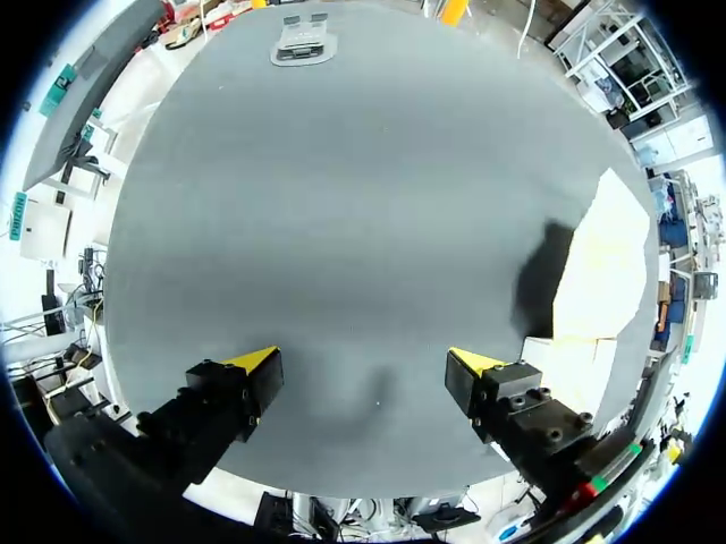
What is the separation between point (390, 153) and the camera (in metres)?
0.20

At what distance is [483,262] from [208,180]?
0.27 metres

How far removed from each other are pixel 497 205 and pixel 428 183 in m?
0.08

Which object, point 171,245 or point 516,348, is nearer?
point 171,245

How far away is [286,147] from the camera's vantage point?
0.19 metres

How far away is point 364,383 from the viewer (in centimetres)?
19.0

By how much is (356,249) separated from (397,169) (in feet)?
0.27

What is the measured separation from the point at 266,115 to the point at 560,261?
0.37 meters

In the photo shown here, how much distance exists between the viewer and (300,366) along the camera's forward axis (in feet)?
0.61

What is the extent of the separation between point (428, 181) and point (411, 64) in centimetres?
17.0

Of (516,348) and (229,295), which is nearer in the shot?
(229,295)

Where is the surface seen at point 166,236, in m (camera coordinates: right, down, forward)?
(-0.198, -0.030, 0.177)

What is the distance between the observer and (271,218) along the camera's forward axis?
0.19m

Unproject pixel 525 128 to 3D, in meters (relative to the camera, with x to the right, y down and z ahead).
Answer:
(0.210, -0.180, 0.222)

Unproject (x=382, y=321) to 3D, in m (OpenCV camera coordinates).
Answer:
(0.015, 0.046, 0.194)

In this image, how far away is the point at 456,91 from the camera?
0.21 meters

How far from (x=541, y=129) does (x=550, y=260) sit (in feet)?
0.62

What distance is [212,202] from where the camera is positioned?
18.4 centimetres

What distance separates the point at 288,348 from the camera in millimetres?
186

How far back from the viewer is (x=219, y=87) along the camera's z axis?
18.7 centimetres
